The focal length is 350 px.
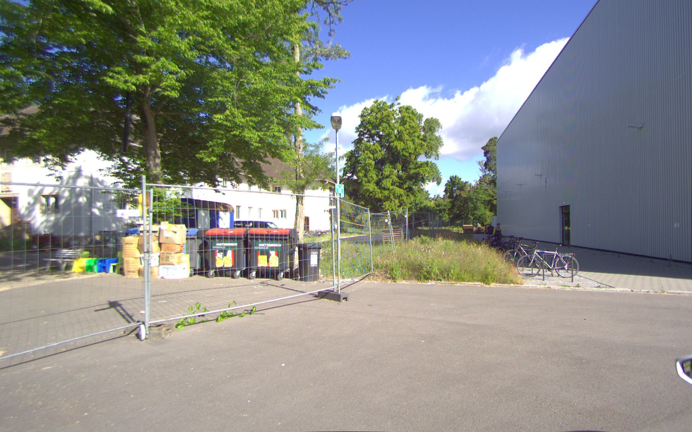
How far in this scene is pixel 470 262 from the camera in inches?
400

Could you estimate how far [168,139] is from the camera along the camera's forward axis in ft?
46.7

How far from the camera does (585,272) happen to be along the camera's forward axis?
440 inches

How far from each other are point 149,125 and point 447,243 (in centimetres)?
1090

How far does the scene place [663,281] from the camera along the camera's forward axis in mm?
9414

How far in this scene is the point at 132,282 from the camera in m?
9.04

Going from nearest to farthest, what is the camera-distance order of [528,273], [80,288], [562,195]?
[80,288] → [528,273] → [562,195]

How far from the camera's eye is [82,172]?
23.9 meters

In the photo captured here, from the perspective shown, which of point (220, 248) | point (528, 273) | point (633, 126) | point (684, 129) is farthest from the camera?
point (633, 126)

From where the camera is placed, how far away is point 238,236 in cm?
1026

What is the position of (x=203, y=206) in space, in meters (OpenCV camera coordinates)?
(-7.81, -0.63, 19.11)

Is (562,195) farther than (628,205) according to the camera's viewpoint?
Yes

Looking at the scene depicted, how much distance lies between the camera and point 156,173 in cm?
1235

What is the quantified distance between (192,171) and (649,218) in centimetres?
2051

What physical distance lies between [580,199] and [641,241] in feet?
24.1

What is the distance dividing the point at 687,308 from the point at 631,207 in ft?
44.9

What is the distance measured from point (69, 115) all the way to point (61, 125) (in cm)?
41

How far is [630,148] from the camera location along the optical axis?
57.4ft

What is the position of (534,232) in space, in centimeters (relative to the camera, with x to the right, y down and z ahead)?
(1790, 122, 3414)

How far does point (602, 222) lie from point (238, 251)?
1975 cm

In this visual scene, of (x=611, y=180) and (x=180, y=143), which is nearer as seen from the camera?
(x=180, y=143)

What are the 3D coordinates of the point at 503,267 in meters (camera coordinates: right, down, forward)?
(4.36, 1.33, 10.02)

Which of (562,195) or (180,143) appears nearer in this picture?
(180,143)
